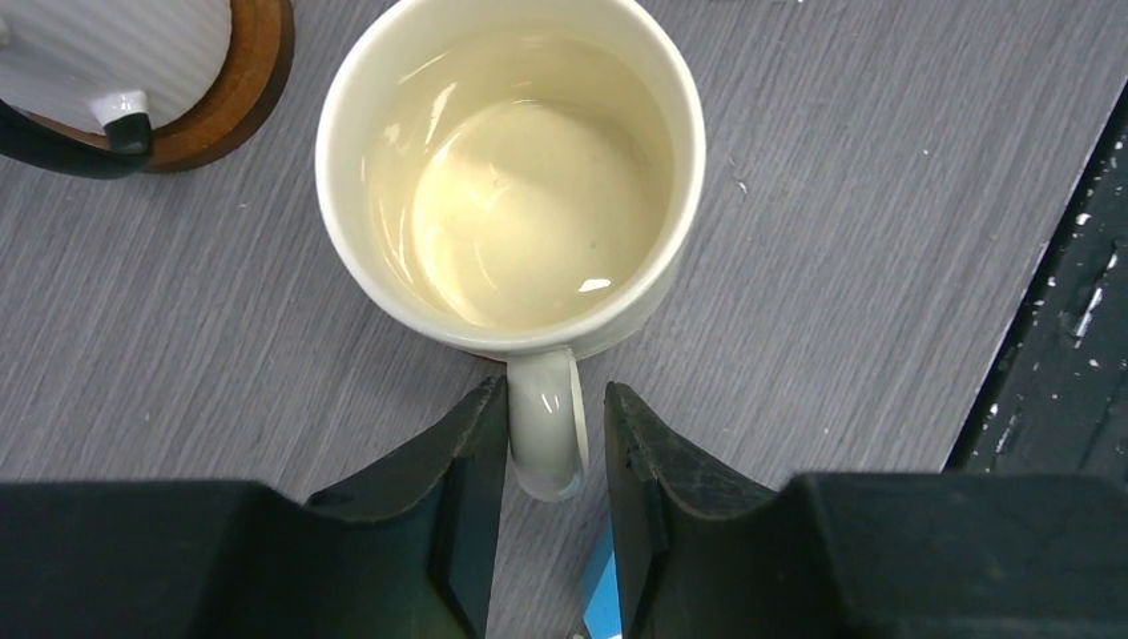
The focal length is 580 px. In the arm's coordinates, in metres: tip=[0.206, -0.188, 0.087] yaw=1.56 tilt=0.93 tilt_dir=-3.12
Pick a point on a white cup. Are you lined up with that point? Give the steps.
White cup: at (421, 27)
Spot straight below the gripper: (553, 392)
Offset right in the picture ≈ -0.031 m
Offset up in the picture ≈ 0.088 m
Picture right, in the arm's axes = (cos(yaw), sin(yaw)) = (cos(1.56), sin(1.56)) = (0.011, 1.000)
Picture up, in the arm's axes = (-sin(yaw), cos(yaw)) = (-1.000, 0.011)
Move = offset right * picture right + offset up * picture up = -0.031 * (0.011, 1.000) + 0.088 * (-1.000, 0.011) = (-0.088, -0.030) m
Goal = tip + move = (0.206, -0.188) + (-0.088, -0.030) = (0.118, -0.218) m
Length of the move = sqrt((-0.088)^2 + (-0.030)^2) = 0.093 m
Lined up (within 0.02 m)? 0.093 >= 0.02, so no
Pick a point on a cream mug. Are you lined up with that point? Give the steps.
Cream mug: at (511, 129)
Spot straight below the gripper: (553, 392)
Offset right in the picture ≈ -0.015 m
Offset up in the picture ≈ 0.080 m
Picture right, in the arm's axes = (cos(yaw), sin(yaw)) = (cos(1.56), sin(1.56)) = (0.011, 1.000)
Picture up, in the arm's axes = (-sin(yaw), cos(yaw)) = (-1.000, 0.011)
Move = offset right * picture right + offset up * picture up = -0.015 * (0.011, 1.000) + 0.080 * (-1.000, 0.011) = (-0.080, -0.014) m
Goal = tip + move = (0.206, -0.188) + (-0.080, -0.014) = (0.126, -0.202) m
Length of the move = sqrt((-0.080)^2 + (-0.014)^2) = 0.081 m
Lined up (within 0.02 m)? 0.081 >= 0.02, so no
